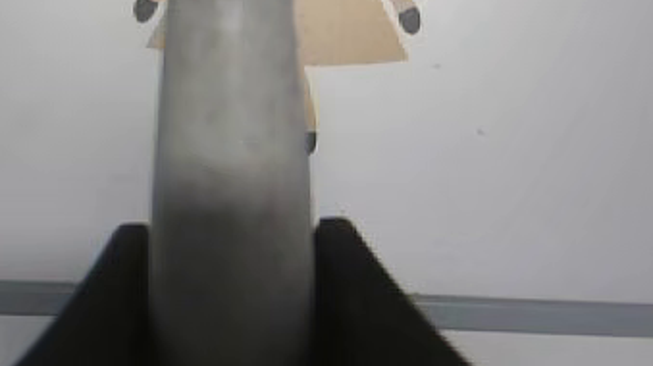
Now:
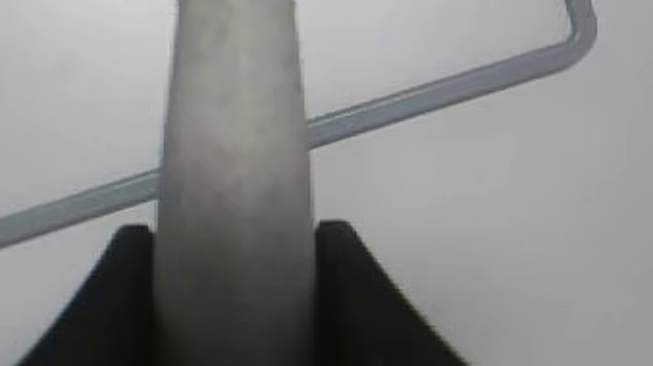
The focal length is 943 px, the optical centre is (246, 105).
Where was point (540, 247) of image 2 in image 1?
out of view
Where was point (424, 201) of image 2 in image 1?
out of view
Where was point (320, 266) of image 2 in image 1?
on the gripper
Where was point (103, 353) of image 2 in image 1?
on the gripper
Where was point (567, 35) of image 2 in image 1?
out of view
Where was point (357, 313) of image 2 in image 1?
on the gripper
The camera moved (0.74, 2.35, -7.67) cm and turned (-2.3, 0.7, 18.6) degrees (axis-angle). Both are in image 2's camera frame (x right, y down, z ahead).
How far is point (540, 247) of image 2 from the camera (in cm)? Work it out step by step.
Match in image 1: out of view, so can't triangulate
Depth ≈ 31.1 cm
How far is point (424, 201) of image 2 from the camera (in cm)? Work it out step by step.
Match in image 1: out of view, so can't triangulate
Depth ≈ 31.1 cm
